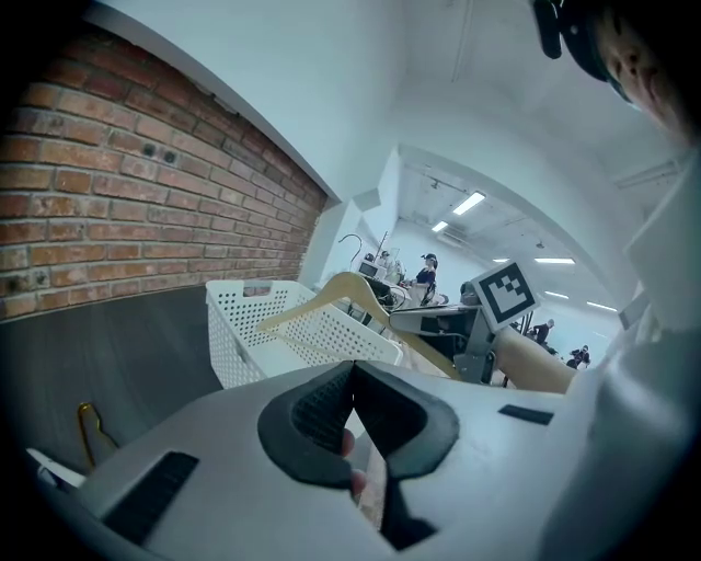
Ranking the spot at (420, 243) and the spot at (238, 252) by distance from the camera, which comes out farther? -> Of the spot at (420, 243) and the spot at (238, 252), the more remote from the camera is the spot at (420, 243).
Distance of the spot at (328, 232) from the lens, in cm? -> Measured from the camera, the spot at (328, 232) is 130 cm away.
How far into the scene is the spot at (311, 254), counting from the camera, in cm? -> The z-distance from the camera to the spot at (311, 254) is 134 cm.
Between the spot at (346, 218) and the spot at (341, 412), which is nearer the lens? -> Comparing the spot at (341, 412) and the spot at (346, 218), the smaller distance from the camera belongs to the spot at (341, 412).
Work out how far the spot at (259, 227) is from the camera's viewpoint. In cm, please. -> The estimated depth of the spot at (259, 227) from the camera is 77 cm.
